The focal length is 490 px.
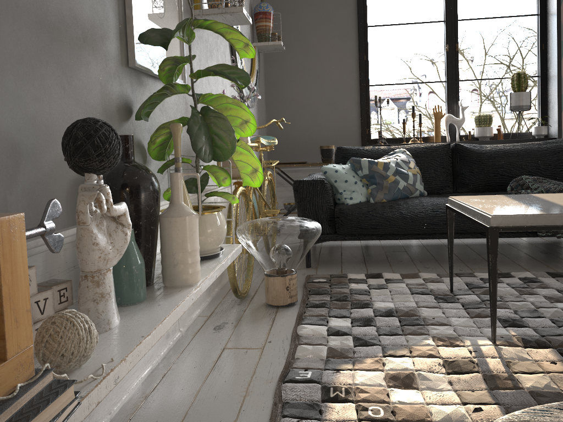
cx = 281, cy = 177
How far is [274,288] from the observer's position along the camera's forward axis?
2398mm

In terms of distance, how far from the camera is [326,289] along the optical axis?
2.60 metres

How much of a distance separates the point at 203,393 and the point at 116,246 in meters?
0.73

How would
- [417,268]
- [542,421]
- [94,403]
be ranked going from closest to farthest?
[542,421] → [94,403] → [417,268]

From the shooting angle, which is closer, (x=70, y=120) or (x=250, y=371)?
(x=70, y=120)

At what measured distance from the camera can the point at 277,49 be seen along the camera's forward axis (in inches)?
172

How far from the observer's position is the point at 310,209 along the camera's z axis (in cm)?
316

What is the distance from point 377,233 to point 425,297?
0.72m

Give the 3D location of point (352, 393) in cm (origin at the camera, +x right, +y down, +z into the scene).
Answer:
(22, 66, 150)

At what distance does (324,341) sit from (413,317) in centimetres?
46

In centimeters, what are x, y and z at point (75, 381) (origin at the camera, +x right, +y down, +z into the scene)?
(-31, 31, 74)

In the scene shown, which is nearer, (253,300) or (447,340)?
(447,340)

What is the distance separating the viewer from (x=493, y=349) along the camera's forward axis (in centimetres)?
176

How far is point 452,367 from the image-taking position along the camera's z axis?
1656 millimetres

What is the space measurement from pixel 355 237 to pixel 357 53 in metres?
2.26

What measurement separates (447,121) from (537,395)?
356 cm

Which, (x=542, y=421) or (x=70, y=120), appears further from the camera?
(x=70, y=120)

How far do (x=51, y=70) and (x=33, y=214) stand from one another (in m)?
0.38

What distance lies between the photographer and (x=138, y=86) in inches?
70.5

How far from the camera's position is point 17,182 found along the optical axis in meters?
1.10

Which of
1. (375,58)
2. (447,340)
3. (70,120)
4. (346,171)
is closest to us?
(70,120)

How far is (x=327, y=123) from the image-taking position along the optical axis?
15.6 ft

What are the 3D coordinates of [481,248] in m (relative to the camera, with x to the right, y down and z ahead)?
(1.48, 0.52, 3.58)
